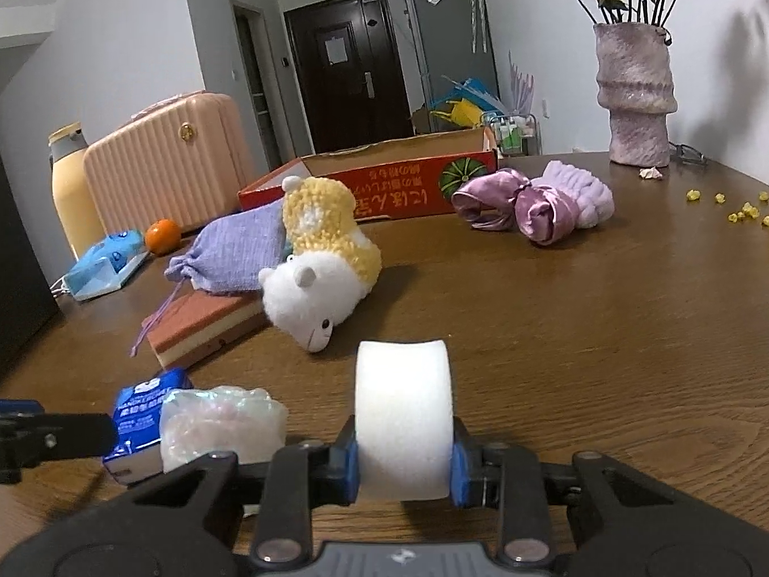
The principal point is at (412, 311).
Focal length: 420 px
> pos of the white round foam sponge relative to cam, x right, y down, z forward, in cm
(-0.1, 1.9, 11.9)
